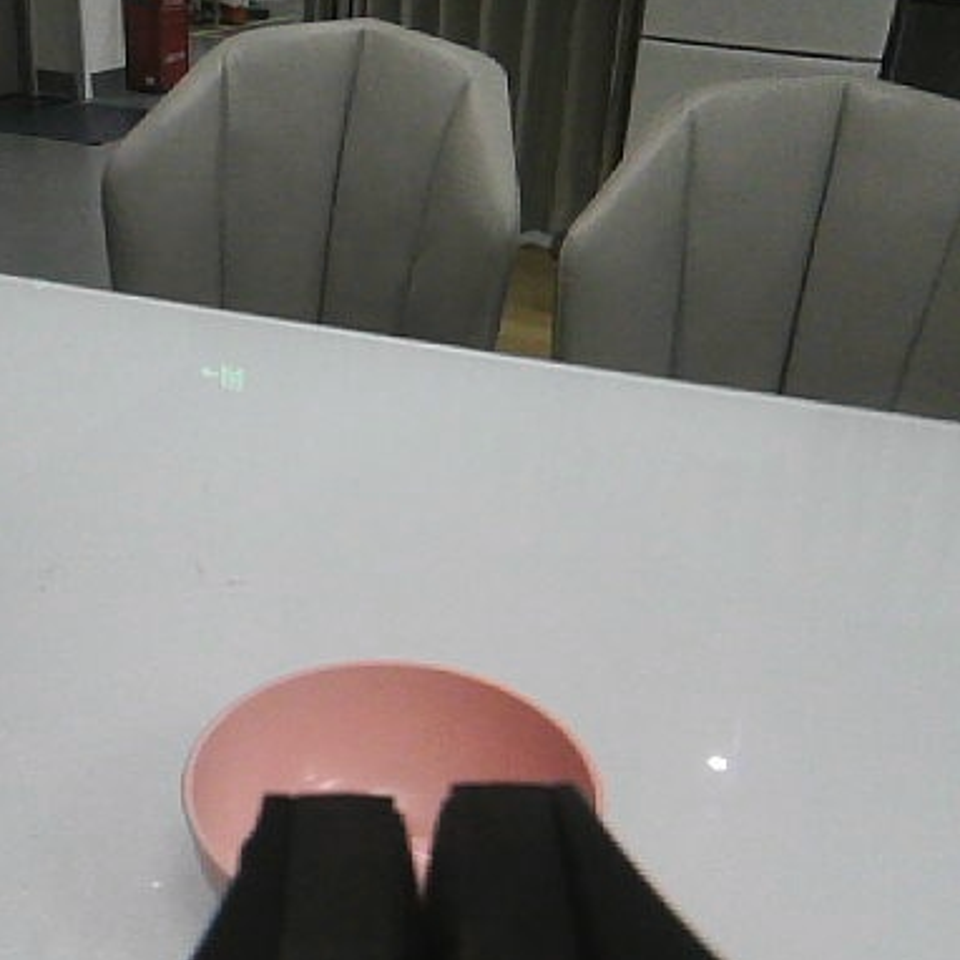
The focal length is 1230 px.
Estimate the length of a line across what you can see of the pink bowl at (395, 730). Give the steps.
Physical span ≈ 13.5 cm
Edge pixels: (185, 781), (586, 755)
Apparent span = √((586 - 185)² + (781 - 755)²) = 402 px
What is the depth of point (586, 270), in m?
1.23
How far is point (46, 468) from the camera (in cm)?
72.6
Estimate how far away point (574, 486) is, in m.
0.75
